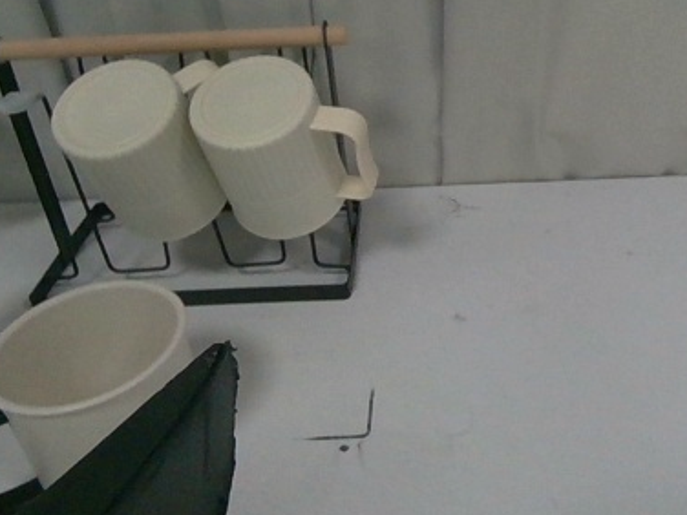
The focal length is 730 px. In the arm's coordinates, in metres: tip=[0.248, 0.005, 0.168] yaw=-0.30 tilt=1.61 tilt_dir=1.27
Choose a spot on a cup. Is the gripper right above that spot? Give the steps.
Cup: pixel (72, 386)
Going straight down, the gripper lands: below the picture
Error right in the picture ≈ -0.221 m
Error up in the picture ≈ 0.220 m
Picture right, in the arm's axes = (cos(yaw), sin(yaw)) = (cos(-0.30), sin(-0.30)) = (0.955, -0.296)
Picture up, in the arm's axes = (-sin(yaw), cos(yaw)) = (0.296, 0.955)
Move = error right × picture right + error up × picture up = -0.221 × (0.955, -0.296) + 0.220 × (0.296, 0.955) = (-0.146, 0.276) m
New position = tip + move = (0.248, 0.005) + (-0.146, 0.276) = (0.102, 0.281) m
Distance to move = √((-0.146)² + 0.276²) = 0.312 m
Lined up (within 0.02 m)? 0.312 ≥ 0.02, so no
